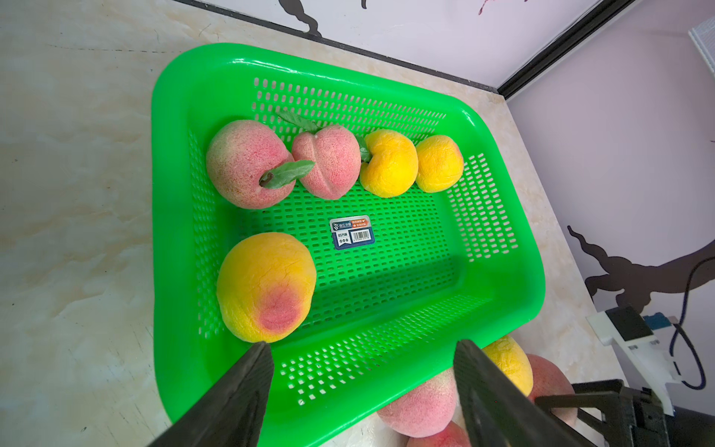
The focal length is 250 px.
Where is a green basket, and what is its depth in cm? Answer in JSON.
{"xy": [445, 281], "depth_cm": 34.5}
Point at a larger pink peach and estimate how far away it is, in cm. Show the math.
Location: (247, 149)
Endpoints: (216, 189), (282, 142)
Apparent size = sqrt((282 - 216)**2 + (189 - 142)**2) = 81 px
Actual size ~ 6.4 cm
Distance from the camera = focal length * actual size / apparent size = 250 * 6.4 / 81 = 19.8 cm
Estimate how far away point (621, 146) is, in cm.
53.4
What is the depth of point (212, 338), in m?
0.154
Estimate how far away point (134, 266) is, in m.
0.198
